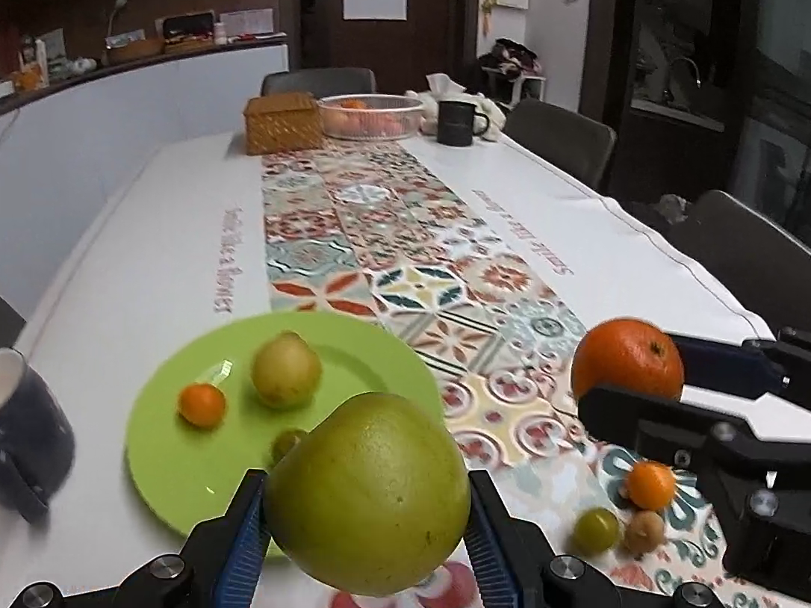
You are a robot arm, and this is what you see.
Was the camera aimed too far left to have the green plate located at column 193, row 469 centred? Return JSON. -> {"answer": "no"}
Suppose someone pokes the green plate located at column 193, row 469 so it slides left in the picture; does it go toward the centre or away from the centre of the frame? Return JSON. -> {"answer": "away from the centre"}
